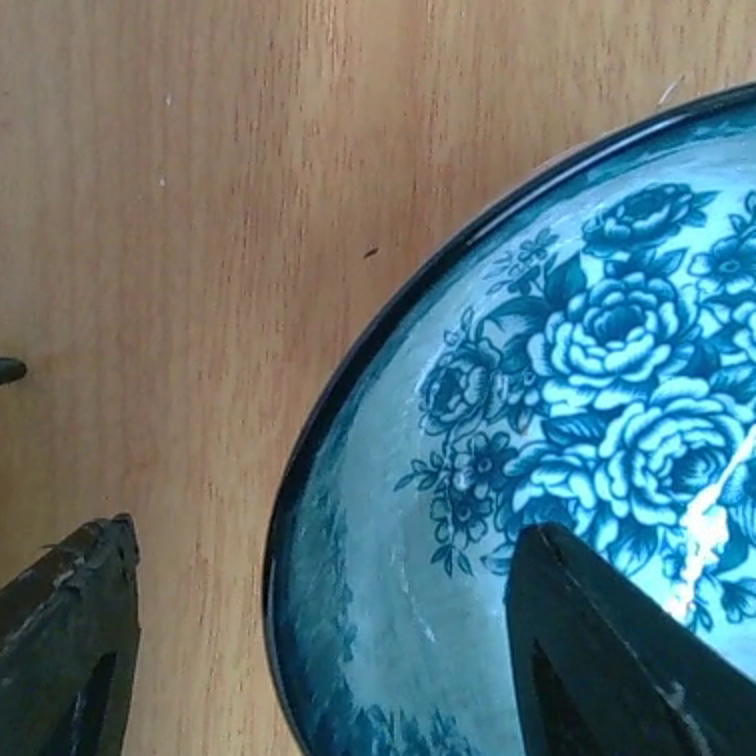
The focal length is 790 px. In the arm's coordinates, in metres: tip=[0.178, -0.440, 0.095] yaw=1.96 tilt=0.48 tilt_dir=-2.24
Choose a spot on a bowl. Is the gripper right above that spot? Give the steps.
Bowl: at (681, 353)
Going straight down, the gripper lands at: (370, 491)
Gap right in the picture ≈ 0.048 m
Gap up in the picture ≈ 0.021 m
Picture right, in the arm's axes = (cos(yaw), sin(yaw)) = (cos(1.96), sin(1.96)) = (-0.379, 0.925)
Picture up, in the arm's axes = (-sin(yaw), cos(yaw)) = (-0.925, -0.379)
Move = gap right × picture right + gap up × picture up = 0.048 × (-0.379, 0.925) + 0.021 × (-0.925, -0.379) = (-0.038, 0.036) m
Goal = tip + move = (0.178, -0.440) + (-0.038, 0.036) = (0.140, -0.404) m
Length of the move = √((-0.038)² + 0.036²) = 0.052 m
Lined up (within 0.02 m)? 0.052 ≥ 0.02, so no
